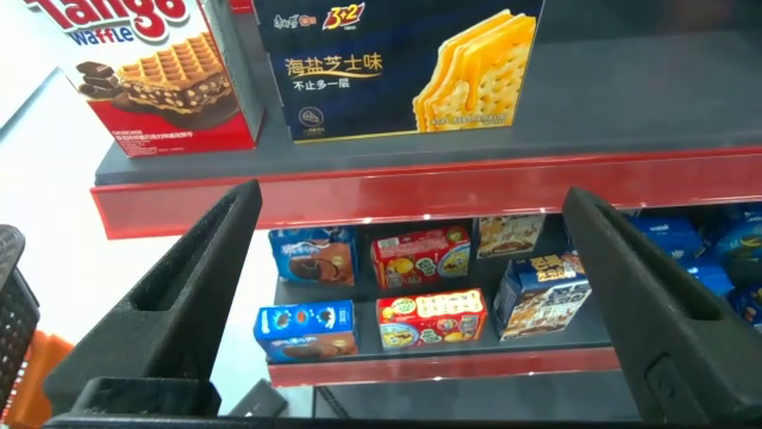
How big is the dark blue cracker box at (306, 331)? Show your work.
Real size ~ 12.4 cm
Edges: (255, 336), (354, 327)
Apparent size = sqrt((354 - 255)**2 + (336 - 327)**2) = 99 px
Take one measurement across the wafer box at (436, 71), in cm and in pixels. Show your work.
Real size ~ 14.6 cm
Edges: (274, 71), (525, 71)
Apparent size = 525 - 274 = 251 px
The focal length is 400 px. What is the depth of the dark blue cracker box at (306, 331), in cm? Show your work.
Depth = focal length * real size / apparent size = 400 * 12.4 / 99 = 50.1 cm
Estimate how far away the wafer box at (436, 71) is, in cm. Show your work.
Depth = focal length * real size / apparent size = 400 * 14.6 / 251 = 23.3 cm
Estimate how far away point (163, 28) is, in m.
0.210
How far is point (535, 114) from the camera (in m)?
0.261
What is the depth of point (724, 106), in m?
0.262
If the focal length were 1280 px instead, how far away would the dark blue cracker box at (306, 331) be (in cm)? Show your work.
Depth = focal length * real size / apparent size = 1280 * 12.4 / 99 = 160.3 cm
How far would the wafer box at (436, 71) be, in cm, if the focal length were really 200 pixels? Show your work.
Depth = focal length * real size / apparent size = 200 * 14.6 / 251 = 11.6 cm
